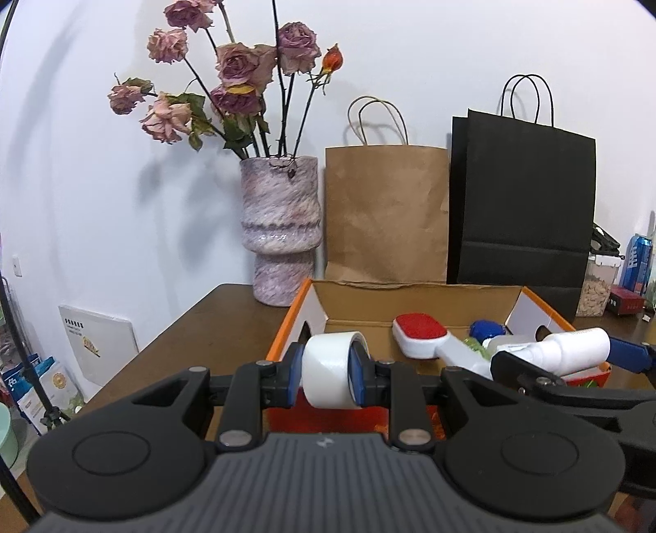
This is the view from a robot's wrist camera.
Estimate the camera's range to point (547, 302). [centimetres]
It's about 42.2 cm away.
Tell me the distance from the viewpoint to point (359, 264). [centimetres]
The depth is 51.3 cm.
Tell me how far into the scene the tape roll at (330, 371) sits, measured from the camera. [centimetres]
Roughly 12.0 cm from the viewpoint.
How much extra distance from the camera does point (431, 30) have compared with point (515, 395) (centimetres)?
by 33.8 cm
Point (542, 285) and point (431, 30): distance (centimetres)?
About 49.7 cm, straight-line.
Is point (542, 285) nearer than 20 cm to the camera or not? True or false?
false
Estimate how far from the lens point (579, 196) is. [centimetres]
Approximately 36.2 cm.
